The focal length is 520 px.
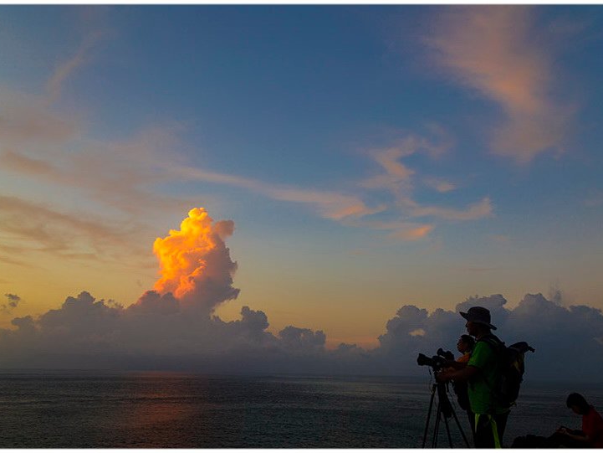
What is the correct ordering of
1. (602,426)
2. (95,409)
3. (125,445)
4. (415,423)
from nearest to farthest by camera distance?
(602,426) < (125,445) < (415,423) < (95,409)

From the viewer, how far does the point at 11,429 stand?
52452 millimetres

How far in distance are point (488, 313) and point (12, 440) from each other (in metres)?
50.9

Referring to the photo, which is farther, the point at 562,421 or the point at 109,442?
the point at 562,421

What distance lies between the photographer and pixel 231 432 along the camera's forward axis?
4957 cm

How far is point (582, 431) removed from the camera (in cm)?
684

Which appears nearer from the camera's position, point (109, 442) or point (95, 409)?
point (109, 442)

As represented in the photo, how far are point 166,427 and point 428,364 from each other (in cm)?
5317

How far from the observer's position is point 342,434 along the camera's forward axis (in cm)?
4912

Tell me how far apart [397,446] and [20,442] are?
30981mm

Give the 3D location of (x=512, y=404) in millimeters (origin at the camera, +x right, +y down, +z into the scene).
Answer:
(2149, 1810, 5331)

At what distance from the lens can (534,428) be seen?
56368mm

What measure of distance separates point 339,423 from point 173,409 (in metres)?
29.3

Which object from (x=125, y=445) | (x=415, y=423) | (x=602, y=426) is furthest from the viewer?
(x=415, y=423)

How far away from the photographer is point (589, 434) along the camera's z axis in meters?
6.68

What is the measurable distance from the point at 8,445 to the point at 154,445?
11757 millimetres

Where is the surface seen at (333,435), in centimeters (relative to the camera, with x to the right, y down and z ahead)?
(291, 1909, 4781)

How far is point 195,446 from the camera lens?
41.0 meters

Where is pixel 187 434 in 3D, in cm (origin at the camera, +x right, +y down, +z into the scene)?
(-1038, 1904, 4797)

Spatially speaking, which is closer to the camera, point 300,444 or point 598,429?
point 598,429

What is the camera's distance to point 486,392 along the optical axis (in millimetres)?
5294

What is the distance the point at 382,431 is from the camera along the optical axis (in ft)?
166

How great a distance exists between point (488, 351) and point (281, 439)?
4326 centimetres
